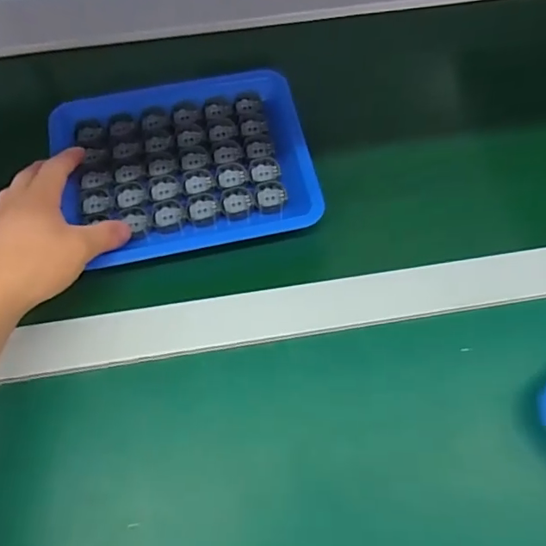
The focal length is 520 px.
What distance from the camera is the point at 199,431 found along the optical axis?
1.256 ft

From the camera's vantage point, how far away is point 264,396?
0.40 metres

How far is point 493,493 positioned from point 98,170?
398mm

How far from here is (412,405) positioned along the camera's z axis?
1.257 ft

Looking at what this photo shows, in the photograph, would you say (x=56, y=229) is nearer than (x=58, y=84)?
Yes

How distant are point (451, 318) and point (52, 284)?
295 mm

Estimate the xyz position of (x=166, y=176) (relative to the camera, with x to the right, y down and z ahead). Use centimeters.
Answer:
(-9.3, -8.5, 45.1)

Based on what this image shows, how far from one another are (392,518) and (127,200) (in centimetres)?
32.3

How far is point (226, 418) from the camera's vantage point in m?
0.39

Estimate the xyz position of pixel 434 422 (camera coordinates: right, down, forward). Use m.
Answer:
(0.118, 0.109, 0.375)

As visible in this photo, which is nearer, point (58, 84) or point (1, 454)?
point (1, 454)

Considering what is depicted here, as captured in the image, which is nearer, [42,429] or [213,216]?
[42,429]

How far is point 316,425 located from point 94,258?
208 mm

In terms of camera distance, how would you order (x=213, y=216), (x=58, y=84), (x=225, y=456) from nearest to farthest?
1. (x=225, y=456)
2. (x=213, y=216)
3. (x=58, y=84)

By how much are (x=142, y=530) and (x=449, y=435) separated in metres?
0.23

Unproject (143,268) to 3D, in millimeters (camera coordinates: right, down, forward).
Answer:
(-102, -4, 404)

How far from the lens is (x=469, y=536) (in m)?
0.34

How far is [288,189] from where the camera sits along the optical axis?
446mm

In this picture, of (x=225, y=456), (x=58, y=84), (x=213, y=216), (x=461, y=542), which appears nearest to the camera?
(x=461, y=542)

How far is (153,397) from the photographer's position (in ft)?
1.24

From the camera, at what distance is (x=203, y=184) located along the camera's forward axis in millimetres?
449

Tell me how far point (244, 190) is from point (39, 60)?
619 mm

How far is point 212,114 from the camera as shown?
0.48 meters
